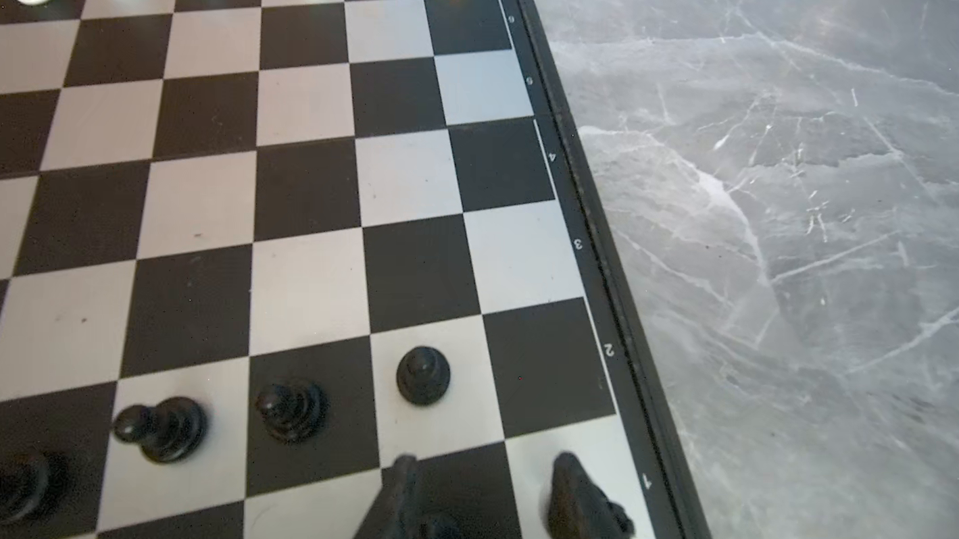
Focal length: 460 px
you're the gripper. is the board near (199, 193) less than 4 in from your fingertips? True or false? False
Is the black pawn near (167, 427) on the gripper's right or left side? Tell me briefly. Pretty sure it's left.
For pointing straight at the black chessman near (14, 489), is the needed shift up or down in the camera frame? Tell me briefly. Down in the wrist-cam view.
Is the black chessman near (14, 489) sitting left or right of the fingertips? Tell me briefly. The black chessman near (14, 489)? left.
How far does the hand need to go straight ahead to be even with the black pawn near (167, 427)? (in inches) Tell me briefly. 0.9 in from the fingertips.
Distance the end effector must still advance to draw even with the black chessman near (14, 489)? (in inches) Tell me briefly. 0.5 in or so.
